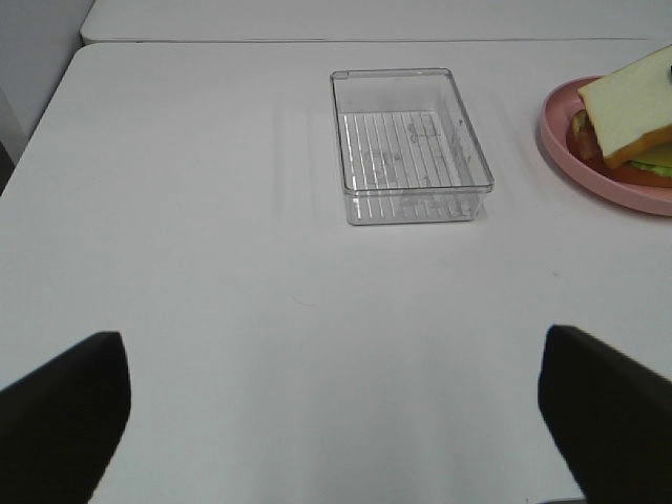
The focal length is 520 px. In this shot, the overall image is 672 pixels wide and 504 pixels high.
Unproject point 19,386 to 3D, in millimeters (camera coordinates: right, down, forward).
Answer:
(-55, 27, 91)

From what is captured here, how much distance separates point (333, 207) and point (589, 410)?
40.2cm

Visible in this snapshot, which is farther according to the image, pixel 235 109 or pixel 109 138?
pixel 235 109

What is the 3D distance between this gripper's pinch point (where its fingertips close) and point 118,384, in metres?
0.05

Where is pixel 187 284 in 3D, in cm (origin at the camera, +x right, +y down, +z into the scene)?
(-12.2, 4.6, 43.3)

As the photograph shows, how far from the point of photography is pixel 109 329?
1.320ft

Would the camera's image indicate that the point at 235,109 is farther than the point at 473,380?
Yes

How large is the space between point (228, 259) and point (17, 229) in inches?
7.61

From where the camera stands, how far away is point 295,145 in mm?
556

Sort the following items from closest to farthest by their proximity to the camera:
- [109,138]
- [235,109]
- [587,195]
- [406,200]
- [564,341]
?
1. [564,341]
2. [406,200]
3. [587,195]
4. [109,138]
5. [235,109]

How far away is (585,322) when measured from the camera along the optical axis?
1.368 ft

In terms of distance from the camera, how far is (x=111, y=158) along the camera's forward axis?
0.54 meters

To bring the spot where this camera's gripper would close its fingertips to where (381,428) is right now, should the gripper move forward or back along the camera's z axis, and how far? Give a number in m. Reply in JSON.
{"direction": "forward", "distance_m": 0.235}

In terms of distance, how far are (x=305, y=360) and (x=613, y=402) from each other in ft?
1.02

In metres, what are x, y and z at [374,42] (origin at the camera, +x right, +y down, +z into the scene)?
(0.054, -0.251, 0.700)

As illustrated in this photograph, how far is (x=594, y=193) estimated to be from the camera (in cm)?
51.6

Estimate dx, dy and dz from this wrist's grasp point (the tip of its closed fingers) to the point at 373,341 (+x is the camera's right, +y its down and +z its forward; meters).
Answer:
(0.030, 0.055, 0.280)

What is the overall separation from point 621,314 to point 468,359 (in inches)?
5.41

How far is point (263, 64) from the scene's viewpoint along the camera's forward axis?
658mm

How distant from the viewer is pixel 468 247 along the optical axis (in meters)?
0.47

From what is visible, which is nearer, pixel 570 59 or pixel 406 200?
pixel 406 200

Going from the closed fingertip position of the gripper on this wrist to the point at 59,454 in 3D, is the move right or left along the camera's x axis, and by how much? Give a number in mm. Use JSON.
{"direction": "left", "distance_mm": 48}

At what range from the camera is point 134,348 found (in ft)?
1.29

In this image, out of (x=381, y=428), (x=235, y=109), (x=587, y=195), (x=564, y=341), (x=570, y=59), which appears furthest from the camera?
(x=570, y=59)

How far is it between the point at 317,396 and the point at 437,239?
0.18m

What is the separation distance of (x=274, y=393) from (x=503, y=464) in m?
0.16

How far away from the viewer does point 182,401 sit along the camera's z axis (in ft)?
1.20
